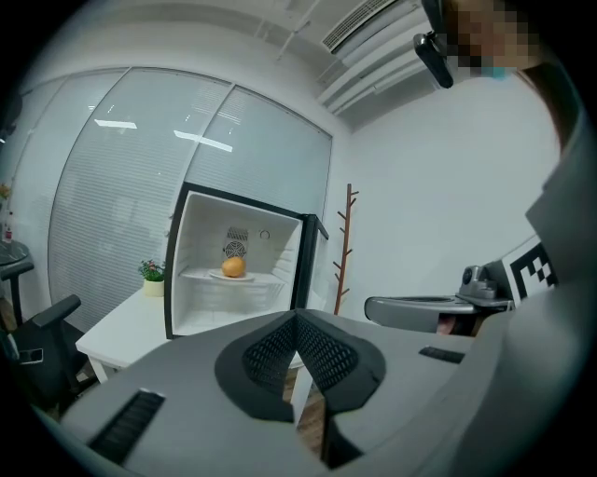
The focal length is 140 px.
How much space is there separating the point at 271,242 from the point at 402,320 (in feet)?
1.977

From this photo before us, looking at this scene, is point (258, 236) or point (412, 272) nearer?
point (258, 236)

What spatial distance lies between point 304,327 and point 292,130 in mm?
1377

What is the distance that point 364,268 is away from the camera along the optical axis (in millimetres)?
1034

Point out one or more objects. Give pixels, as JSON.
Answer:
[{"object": "small potted plant", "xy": [151, 276]}]

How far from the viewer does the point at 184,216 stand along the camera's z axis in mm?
311

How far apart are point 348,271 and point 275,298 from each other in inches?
30.52

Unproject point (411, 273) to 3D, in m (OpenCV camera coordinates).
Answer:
(0.724, 0.228, 0.747)

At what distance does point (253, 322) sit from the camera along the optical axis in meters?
0.082

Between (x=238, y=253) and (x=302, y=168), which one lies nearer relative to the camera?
(x=238, y=253)

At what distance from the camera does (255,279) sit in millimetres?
476

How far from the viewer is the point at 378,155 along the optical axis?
1.108m

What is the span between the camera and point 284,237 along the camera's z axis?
570mm

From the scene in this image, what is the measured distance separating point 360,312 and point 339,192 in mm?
1074

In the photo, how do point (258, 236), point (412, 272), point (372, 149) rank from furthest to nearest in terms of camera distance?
point (372, 149) → point (412, 272) → point (258, 236)

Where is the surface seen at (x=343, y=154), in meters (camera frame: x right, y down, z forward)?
(0.482, -0.907, 1.347)

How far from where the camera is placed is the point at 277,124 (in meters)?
0.970

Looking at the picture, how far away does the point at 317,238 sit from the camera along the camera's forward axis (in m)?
0.497
